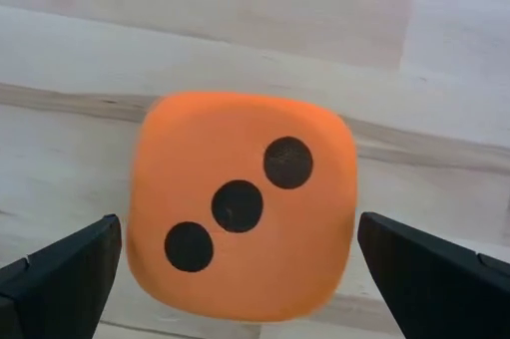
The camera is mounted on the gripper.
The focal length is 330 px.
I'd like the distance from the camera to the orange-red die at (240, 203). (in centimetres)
11
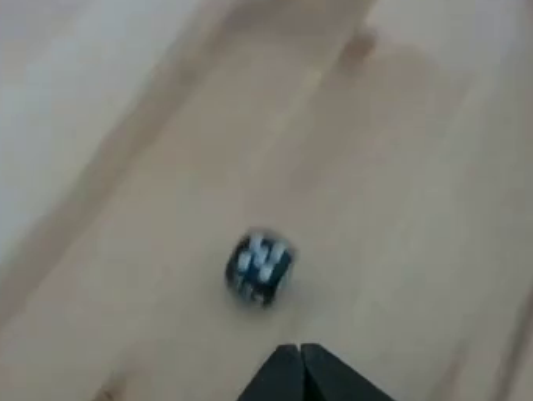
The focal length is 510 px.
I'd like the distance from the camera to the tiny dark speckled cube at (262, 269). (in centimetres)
12
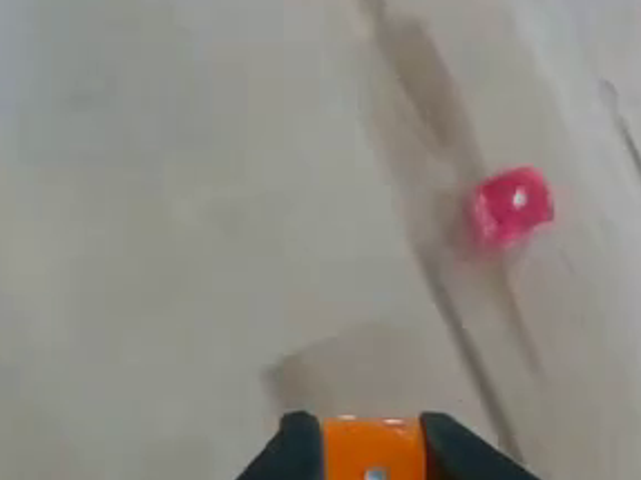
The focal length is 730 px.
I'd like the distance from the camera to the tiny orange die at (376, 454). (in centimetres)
10
